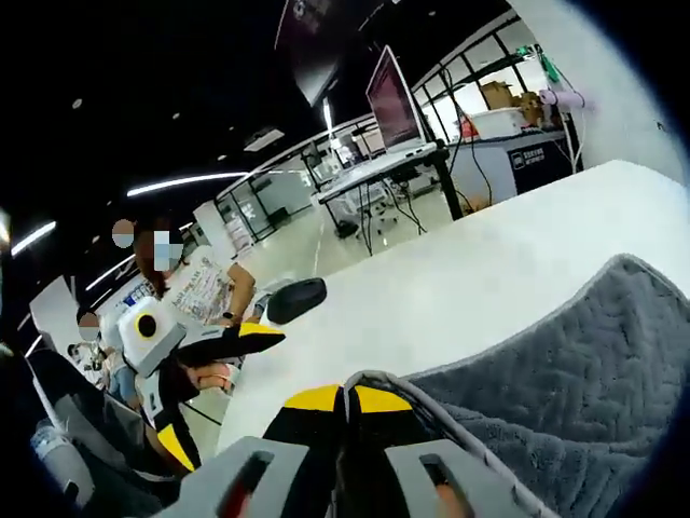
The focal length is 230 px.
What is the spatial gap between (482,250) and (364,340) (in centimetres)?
17.7

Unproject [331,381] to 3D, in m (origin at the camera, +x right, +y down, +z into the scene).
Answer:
(-0.014, 0.089, 0.180)

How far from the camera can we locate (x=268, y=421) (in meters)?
0.16

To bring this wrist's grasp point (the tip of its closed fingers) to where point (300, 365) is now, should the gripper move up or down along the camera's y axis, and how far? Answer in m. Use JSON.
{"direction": "down", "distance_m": 0.034}

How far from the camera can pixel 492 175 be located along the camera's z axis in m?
1.55

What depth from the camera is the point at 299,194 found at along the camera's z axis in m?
5.00

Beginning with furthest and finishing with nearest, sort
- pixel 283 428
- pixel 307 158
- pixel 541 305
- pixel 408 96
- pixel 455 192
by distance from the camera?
1. pixel 307 158
2. pixel 455 192
3. pixel 408 96
4. pixel 541 305
5. pixel 283 428

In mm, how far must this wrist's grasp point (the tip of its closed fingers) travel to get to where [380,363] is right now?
53

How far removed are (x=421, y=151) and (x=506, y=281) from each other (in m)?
0.32

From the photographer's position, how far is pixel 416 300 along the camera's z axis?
224 millimetres

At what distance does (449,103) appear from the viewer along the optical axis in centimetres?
332.0

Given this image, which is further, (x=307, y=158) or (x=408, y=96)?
(x=307, y=158)

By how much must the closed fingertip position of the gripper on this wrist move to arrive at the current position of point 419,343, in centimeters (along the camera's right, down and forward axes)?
(4.8, -0.1, 4.6)

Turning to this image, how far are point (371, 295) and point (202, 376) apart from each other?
0.754ft

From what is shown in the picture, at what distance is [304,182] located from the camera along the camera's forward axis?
4943 millimetres

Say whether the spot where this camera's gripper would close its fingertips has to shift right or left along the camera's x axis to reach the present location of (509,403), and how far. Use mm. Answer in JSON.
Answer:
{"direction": "right", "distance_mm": 81}

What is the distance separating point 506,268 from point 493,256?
0.03 meters

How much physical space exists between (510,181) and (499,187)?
150 mm

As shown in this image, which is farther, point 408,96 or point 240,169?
point 240,169

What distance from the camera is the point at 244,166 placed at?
14.483 feet

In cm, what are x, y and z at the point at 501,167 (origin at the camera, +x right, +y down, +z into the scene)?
(127.7, -91.3, 139.3)

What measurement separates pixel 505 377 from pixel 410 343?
0.09m

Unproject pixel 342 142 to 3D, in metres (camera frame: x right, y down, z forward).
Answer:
(-0.124, -3.005, 4.405)

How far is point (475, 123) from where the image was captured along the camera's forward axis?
1.37 meters

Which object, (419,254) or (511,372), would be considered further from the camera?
(419,254)

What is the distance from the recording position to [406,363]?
16.3 centimetres

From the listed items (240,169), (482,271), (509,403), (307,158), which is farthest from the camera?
(240,169)
